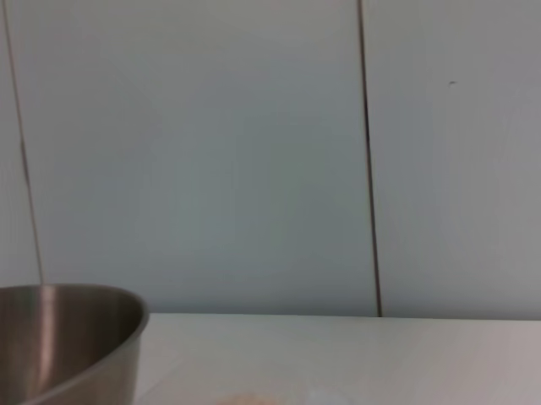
range to the bowl at (63, 342): 34.6 cm
point (139, 256) depth: 60.0 cm
camera-nearest of point (7, 284) and point (365, 103): Point (365, 103)
est. distance the bowl at (63, 342) to point (139, 256): 25.6 cm
